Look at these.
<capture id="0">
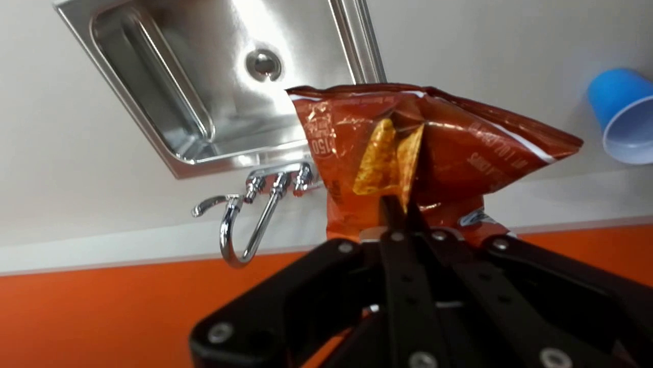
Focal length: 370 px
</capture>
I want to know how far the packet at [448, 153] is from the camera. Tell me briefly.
That's 146 mm.
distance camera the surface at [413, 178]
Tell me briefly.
Somewhere near 148 mm.
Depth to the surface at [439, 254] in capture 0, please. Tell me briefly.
I'd estimate 114 mm.
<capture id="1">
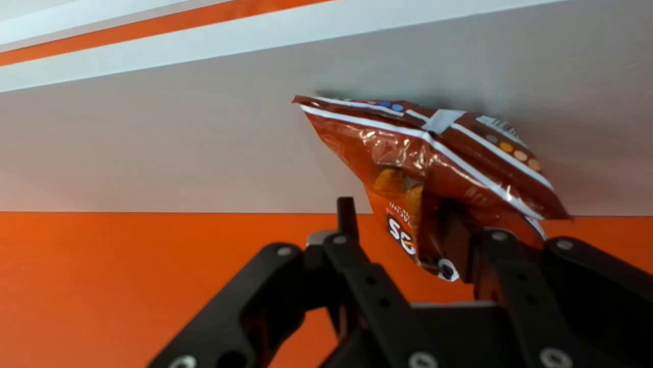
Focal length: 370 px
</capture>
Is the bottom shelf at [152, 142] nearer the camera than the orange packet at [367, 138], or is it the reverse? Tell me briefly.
That's the orange packet.
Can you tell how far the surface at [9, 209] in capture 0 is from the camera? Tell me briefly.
Close to 971 mm.
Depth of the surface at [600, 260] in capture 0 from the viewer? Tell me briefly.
Maybe 489 mm.
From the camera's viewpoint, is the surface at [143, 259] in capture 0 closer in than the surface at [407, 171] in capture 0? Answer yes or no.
no
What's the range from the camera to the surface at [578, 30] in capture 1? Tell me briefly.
I'd estimate 145 mm.
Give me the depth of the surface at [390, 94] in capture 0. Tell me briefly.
I'd say 155 mm.
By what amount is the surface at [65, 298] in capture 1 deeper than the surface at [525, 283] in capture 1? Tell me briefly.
Estimated 303 mm.
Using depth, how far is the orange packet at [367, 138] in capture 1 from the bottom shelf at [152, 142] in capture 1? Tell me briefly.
About 179 mm.
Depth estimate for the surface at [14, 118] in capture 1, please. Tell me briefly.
I'd say 269 mm.
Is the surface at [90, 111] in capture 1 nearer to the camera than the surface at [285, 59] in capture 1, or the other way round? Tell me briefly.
the surface at [285, 59] in capture 1
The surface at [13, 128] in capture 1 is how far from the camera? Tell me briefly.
Around 283 mm.
